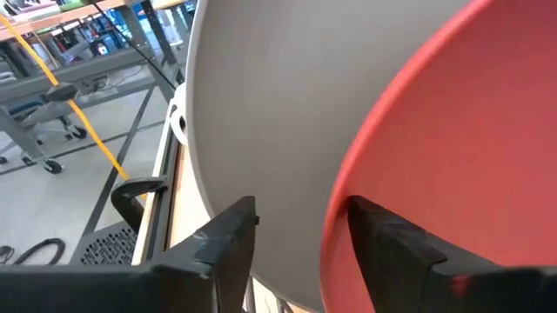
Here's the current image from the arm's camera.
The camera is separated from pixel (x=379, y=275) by eight centimetres.
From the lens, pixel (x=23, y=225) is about one hundred eighty-four centimetres away.
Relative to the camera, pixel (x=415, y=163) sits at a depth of eleven centimetres.
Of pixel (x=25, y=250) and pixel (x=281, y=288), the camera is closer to pixel (x=281, y=288).
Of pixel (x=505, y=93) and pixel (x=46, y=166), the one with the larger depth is pixel (x=46, y=166).
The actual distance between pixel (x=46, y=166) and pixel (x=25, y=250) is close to eighty-six centimetres.
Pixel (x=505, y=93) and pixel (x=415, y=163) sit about four centimetres from each other.
